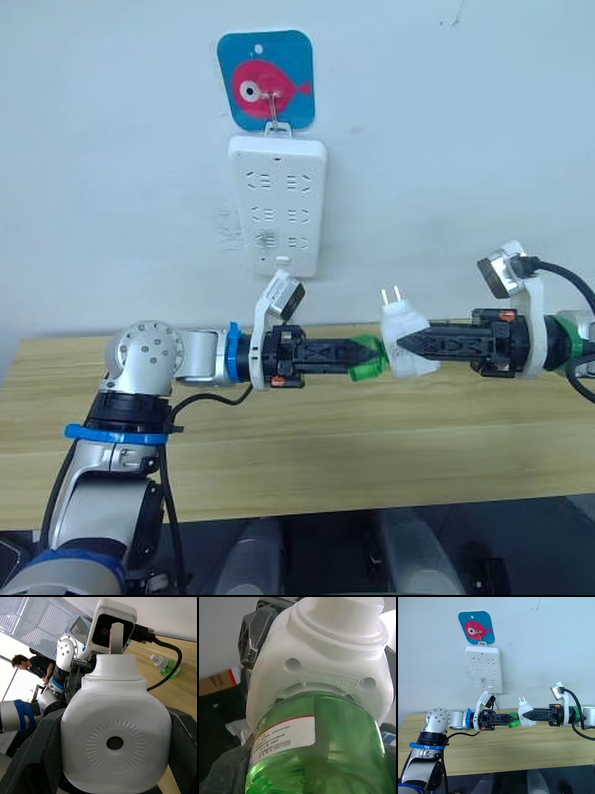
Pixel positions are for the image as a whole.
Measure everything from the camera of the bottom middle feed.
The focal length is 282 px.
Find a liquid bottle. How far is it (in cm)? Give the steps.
Position in the image: (315, 770)
Opposite edges: (249, 765), (386, 765)
Size in the image = 386 − 249 = 137 px
True size ≈ 3.8 cm
Distance from the camera = focal length × true size ÷ size in the image = 282 × 3.8 ÷ 137 = 7.8 cm
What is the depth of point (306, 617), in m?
0.090
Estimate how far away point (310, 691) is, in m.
0.098
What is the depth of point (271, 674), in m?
0.096
